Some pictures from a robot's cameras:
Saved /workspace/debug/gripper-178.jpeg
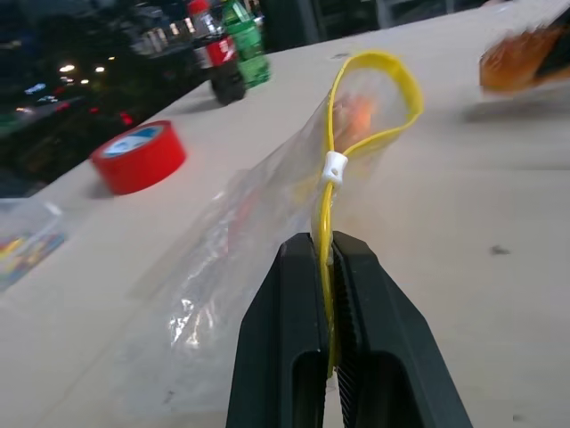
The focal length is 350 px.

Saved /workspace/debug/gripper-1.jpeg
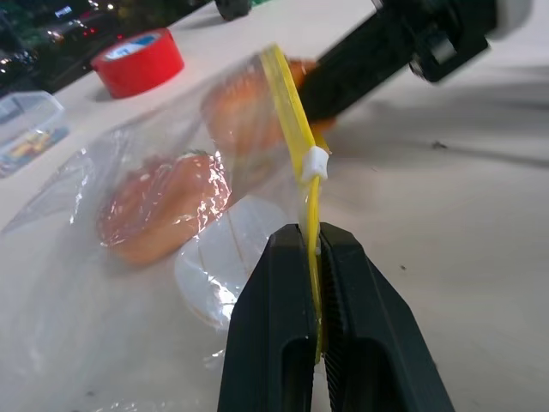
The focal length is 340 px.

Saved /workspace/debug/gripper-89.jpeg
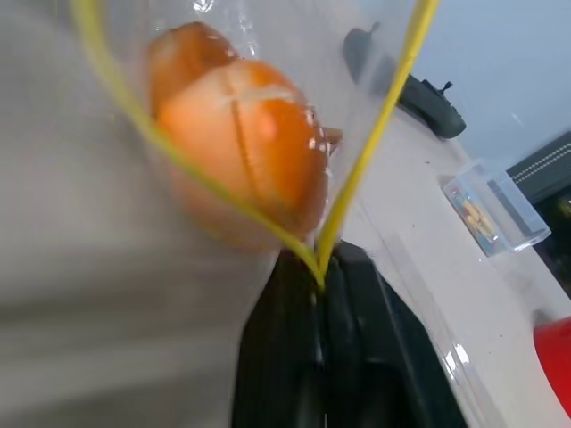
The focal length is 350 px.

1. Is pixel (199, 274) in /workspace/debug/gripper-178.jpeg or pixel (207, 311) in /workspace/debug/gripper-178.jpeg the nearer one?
Pixel (207, 311) in /workspace/debug/gripper-178.jpeg.
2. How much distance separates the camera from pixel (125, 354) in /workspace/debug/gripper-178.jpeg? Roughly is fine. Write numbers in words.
Two hundred eight millimetres.
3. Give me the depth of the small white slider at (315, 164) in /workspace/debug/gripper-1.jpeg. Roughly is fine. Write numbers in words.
Ninety-six millimetres.
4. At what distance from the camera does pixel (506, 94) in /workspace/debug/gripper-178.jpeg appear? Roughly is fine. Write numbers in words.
Two hundred ninety-four millimetres.
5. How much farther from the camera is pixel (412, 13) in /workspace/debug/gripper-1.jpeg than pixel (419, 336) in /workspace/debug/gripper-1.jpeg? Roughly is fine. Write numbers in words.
Eighty millimetres.
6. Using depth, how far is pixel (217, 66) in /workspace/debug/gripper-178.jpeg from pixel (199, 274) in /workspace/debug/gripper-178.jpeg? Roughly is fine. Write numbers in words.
Four hundred fourteen millimetres.
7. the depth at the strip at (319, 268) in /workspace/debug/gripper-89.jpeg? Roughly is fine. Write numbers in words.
Seventy-two millimetres.
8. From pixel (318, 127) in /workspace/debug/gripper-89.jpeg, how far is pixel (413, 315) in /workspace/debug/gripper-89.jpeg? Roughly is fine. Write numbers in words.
Fifty-one millimetres.
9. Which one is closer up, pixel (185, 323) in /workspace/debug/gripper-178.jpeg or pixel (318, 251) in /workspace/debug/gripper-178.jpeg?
Pixel (318, 251) in /workspace/debug/gripper-178.jpeg.
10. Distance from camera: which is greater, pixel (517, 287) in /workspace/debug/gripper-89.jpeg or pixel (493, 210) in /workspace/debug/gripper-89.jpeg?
Pixel (493, 210) in /workspace/debug/gripper-89.jpeg.
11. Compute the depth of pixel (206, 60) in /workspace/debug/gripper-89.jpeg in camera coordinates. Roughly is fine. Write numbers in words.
Eighty-eight millimetres.
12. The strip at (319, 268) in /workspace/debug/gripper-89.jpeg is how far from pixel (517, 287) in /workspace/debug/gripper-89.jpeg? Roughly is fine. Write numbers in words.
Three hundred ninety-three millimetres.
